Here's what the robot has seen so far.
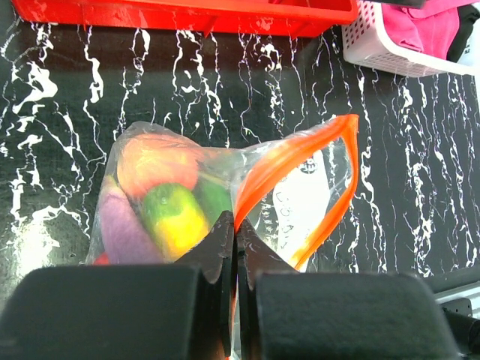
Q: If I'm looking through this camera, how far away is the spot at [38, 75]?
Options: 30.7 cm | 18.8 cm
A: 30.7 cm
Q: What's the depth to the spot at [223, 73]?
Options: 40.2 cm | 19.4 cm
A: 40.2 cm
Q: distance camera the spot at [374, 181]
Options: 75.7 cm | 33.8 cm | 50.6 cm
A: 50.6 cm
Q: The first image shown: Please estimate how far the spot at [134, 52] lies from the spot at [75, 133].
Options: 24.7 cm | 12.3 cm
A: 12.3 cm
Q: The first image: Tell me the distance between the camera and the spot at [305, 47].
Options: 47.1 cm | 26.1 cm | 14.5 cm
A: 47.1 cm
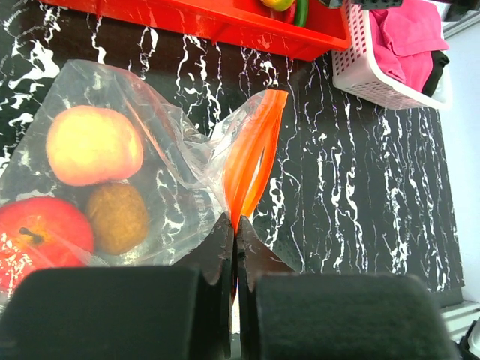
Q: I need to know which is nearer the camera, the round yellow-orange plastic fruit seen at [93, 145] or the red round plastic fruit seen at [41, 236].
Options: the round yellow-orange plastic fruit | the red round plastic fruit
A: the red round plastic fruit
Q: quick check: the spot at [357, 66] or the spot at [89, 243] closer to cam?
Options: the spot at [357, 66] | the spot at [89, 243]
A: the spot at [89, 243]
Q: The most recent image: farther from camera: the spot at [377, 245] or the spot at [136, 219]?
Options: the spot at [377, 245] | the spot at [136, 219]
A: the spot at [377, 245]
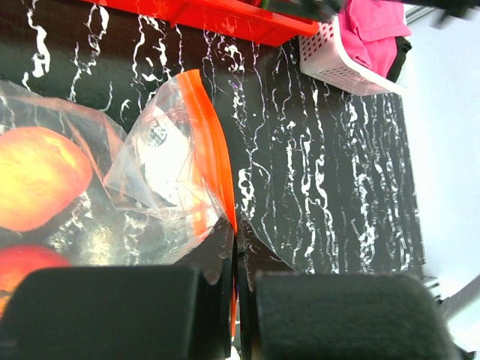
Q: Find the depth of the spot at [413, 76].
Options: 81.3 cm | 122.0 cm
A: 81.3 cm
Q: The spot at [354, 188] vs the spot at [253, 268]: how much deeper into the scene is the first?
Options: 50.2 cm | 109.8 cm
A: 50.2 cm
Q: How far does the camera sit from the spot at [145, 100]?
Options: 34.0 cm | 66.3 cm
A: 34.0 cm
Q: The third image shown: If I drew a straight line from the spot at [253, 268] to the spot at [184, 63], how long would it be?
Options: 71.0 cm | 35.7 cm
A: 35.7 cm
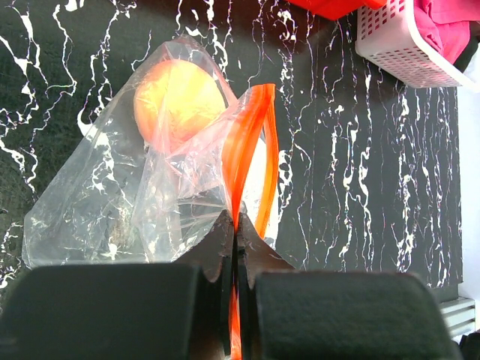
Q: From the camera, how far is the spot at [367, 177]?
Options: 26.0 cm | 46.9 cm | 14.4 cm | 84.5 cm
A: 46.9 cm
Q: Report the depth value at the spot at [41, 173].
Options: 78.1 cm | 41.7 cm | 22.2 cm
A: 22.2 cm
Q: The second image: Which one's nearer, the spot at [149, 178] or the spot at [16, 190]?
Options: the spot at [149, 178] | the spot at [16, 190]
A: the spot at [16, 190]
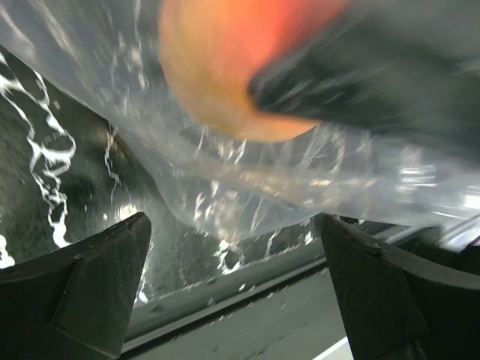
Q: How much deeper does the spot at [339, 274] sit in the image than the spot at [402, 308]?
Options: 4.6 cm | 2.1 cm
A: 4.6 cm
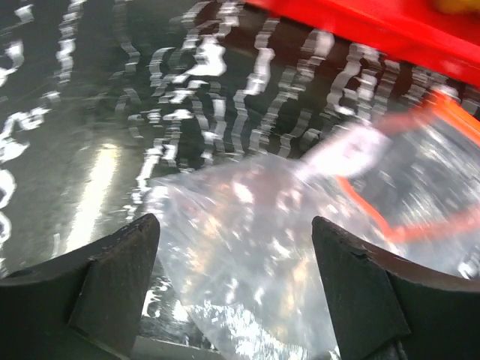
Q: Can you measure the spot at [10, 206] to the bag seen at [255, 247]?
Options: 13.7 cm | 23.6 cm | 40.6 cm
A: 23.6 cm
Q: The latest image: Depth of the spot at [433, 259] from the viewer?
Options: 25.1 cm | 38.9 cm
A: 38.9 cm
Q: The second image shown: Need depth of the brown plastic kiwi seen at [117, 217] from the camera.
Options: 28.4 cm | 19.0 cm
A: 28.4 cm
